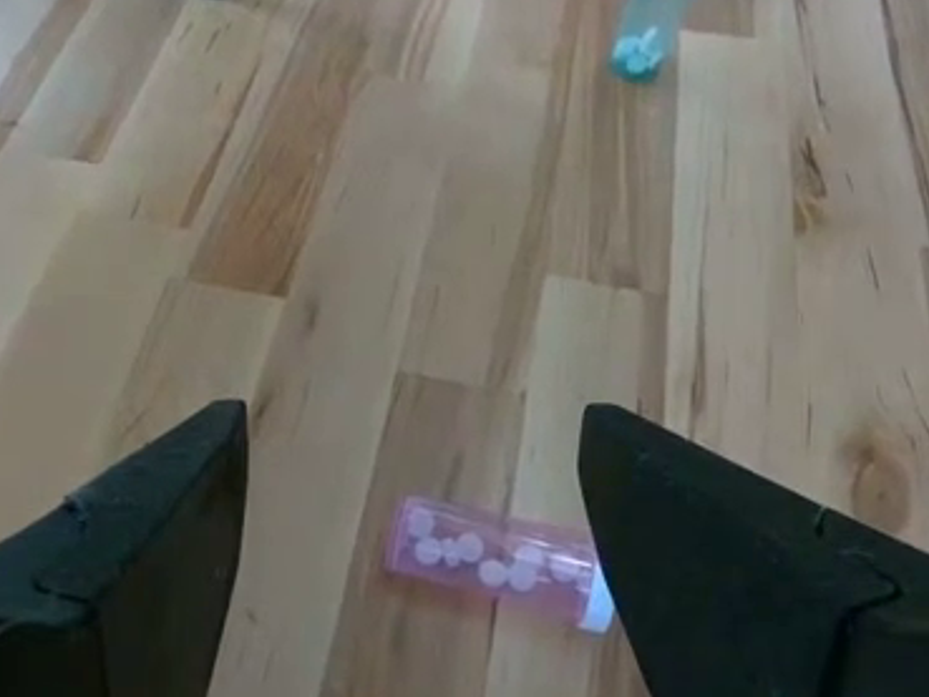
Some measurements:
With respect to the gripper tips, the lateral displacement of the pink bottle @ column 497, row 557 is 3 cm to the right.
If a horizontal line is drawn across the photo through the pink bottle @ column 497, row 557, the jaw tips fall above it.
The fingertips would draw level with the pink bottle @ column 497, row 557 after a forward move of 10 cm.
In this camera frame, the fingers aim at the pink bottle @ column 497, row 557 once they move down.
